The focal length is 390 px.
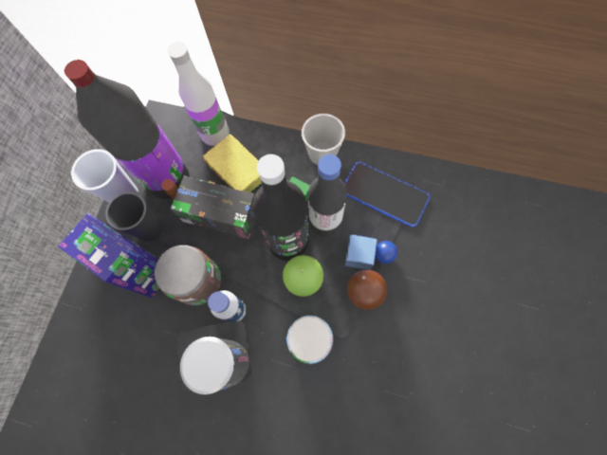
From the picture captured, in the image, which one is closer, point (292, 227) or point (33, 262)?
point (292, 227)

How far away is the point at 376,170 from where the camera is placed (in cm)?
75.3

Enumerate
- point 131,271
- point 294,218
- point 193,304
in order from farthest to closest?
point 193,304, point 131,271, point 294,218

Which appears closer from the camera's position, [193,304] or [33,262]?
[193,304]

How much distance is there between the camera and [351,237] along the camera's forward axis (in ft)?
2.205

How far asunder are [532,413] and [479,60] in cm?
75.0

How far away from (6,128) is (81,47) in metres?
1.541

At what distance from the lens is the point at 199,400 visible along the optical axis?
642 millimetres

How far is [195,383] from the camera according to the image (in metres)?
0.463

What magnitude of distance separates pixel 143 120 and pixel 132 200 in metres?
0.164

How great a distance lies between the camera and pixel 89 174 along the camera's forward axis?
69.3cm

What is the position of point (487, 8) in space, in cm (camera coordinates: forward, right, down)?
(77.9, 37.3, -44.4)

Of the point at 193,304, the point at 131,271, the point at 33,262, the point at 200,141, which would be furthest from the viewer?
the point at 33,262

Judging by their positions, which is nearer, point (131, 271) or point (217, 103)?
point (131, 271)

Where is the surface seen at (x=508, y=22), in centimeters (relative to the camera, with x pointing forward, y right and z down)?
(79.7, 42.4, -42.4)

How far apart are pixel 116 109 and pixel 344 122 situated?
34.20 inches

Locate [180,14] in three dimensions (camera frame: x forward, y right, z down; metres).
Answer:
(2.041, -0.650, -1.127)

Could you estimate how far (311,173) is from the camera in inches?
30.08

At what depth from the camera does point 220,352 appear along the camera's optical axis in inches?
18.64

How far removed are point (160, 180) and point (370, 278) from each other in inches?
15.90

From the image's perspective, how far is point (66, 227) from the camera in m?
0.985

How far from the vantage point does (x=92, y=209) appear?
1068mm

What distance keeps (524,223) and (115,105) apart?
71.5cm
